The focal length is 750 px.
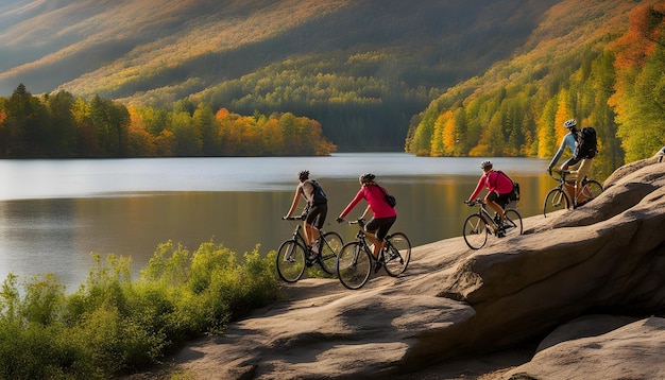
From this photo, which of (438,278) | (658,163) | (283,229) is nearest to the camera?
(438,278)

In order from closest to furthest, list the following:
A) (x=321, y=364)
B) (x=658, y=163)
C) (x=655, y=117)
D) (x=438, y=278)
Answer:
(x=321, y=364)
(x=438, y=278)
(x=658, y=163)
(x=655, y=117)

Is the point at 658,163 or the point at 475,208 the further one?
the point at 475,208

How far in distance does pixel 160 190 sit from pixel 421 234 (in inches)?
1354

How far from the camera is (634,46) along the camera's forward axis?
5291 centimetres

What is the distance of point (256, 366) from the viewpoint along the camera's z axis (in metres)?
12.9

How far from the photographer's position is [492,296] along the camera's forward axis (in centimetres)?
1395

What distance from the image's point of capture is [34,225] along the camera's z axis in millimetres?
40250

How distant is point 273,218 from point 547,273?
29.2 metres

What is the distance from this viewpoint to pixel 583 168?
19.4 metres

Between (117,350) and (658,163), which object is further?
(658,163)

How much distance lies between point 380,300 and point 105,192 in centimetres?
5153

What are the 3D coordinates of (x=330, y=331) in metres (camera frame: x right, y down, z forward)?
(-0.03, 2.57, 13.53)

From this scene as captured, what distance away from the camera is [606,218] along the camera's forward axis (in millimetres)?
17281

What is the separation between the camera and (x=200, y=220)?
41938 mm

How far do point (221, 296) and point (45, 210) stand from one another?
119ft

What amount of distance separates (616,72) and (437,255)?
45.3 meters

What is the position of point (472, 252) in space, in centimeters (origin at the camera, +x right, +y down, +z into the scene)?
(336, 149, 1794)

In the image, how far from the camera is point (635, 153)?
1925 inches

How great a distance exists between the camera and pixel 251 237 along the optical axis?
34.5 metres

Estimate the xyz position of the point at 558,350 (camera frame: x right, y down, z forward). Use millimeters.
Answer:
(3458, 2466, 11438)

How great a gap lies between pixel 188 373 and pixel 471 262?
5535 millimetres

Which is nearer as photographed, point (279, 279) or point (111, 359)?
point (111, 359)
